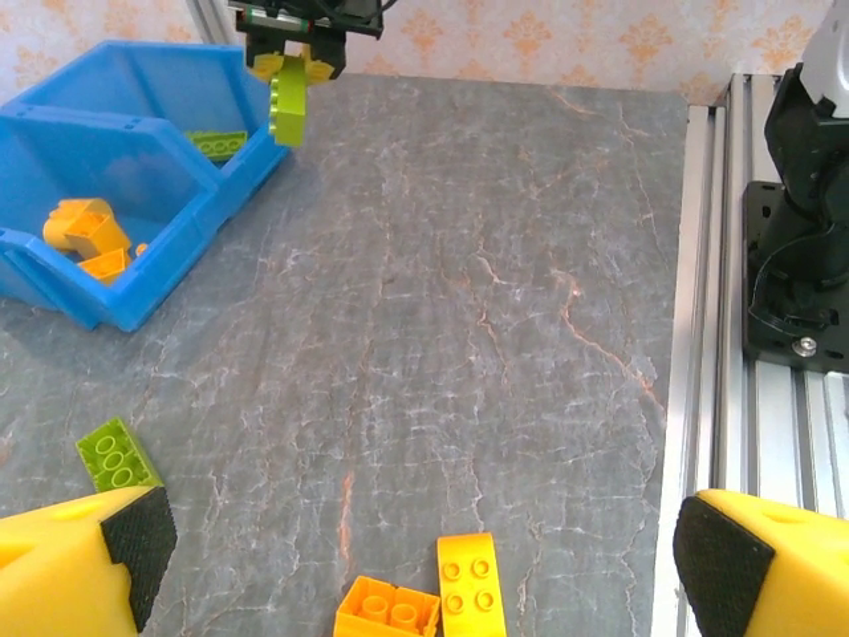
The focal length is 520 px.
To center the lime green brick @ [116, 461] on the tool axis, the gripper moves 21.1 centimetres to the left and 16.9 centimetres down.
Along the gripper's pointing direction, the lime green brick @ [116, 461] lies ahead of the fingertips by 20.4 centimetres.
